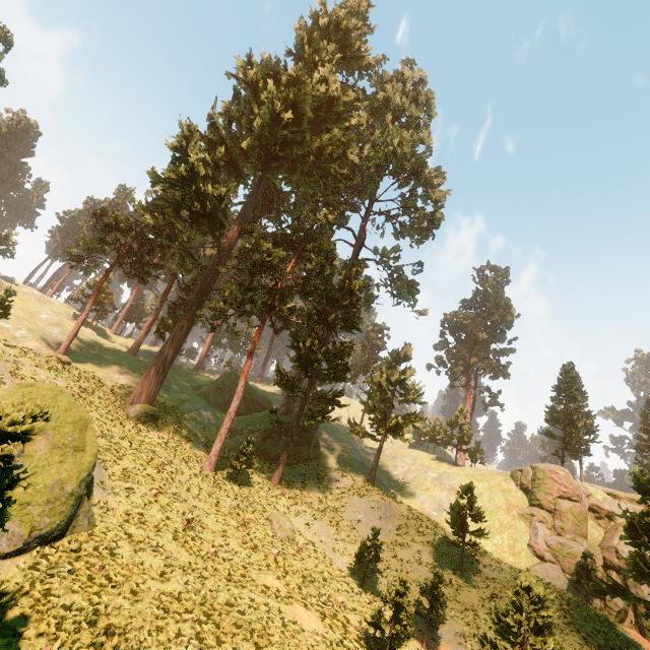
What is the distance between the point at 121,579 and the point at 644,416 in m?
67.5

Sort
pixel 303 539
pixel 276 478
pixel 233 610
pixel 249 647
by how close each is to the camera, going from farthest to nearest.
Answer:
pixel 276 478, pixel 303 539, pixel 233 610, pixel 249 647

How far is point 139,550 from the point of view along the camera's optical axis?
43.5 ft

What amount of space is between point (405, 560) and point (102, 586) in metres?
21.2

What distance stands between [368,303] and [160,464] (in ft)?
98.8

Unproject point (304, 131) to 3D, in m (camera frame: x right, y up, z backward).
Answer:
(-2.20, 20.43, -34.31)

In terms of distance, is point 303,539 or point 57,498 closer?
point 57,498

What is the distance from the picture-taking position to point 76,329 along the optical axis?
3231 cm

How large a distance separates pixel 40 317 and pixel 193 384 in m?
18.9

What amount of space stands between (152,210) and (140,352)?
21324 millimetres

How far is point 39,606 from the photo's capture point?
952cm

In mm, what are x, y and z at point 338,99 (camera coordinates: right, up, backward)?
(1585, 26118, -37562)

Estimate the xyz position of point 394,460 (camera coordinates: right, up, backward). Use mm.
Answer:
(10195, -19869, -47625)

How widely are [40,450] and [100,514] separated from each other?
14.0 feet

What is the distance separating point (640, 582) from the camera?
1930 centimetres

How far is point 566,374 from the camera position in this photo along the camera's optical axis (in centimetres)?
4669

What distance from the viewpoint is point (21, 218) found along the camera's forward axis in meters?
75.1

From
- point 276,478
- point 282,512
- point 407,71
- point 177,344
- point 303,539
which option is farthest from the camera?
point 407,71

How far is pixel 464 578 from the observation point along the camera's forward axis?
23.7m

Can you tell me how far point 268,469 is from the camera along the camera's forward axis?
103 feet

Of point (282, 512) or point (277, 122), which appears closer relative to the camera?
point (282, 512)

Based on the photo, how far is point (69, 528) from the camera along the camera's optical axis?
1222 cm

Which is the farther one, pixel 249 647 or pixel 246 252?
pixel 246 252
